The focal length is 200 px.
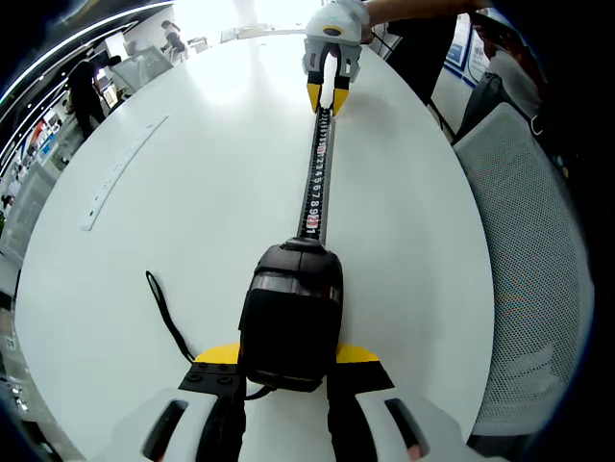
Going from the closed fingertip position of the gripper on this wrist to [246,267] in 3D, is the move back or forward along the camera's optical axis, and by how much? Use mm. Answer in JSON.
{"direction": "forward", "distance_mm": 63}

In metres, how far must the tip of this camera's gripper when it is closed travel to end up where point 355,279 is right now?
0.077

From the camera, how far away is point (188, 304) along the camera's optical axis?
0.539 feet

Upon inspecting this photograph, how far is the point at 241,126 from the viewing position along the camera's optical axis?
0.271 metres

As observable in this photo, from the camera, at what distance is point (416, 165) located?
228 millimetres

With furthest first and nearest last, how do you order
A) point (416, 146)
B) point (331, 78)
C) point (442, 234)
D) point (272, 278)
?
1. point (331, 78)
2. point (416, 146)
3. point (442, 234)
4. point (272, 278)

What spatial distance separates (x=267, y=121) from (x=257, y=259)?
22.2 cm

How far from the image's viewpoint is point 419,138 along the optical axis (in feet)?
0.838

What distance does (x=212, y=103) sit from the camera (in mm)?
324

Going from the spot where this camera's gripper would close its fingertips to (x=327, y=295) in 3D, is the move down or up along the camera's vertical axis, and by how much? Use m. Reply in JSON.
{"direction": "up", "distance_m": 0.037}

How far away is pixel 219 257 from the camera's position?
183mm

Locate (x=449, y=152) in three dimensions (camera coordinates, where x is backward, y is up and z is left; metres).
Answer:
(-0.244, 0.151, -0.252)

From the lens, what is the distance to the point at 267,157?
236 millimetres

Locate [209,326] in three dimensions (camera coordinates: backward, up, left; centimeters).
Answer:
(-15.6, -7.3, 7.8)

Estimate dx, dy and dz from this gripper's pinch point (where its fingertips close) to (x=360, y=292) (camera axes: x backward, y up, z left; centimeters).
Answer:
(-5.0, 1.7, -5.1)

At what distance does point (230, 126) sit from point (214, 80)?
12.88 inches

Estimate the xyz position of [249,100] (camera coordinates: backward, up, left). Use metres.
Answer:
(-0.313, 0.272, 0.092)

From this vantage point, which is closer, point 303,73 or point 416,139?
point 416,139

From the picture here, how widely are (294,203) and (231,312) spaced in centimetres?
12.1

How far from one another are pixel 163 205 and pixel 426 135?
41.4 centimetres

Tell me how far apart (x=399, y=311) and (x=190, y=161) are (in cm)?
31.1

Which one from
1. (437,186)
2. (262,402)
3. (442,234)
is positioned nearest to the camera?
(262,402)

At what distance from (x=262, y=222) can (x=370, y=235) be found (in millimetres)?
105

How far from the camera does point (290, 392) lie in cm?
13.3

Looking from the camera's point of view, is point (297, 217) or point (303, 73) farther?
point (303, 73)

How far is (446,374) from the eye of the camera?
0.408 ft

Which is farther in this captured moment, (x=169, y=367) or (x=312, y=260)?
(x=169, y=367)
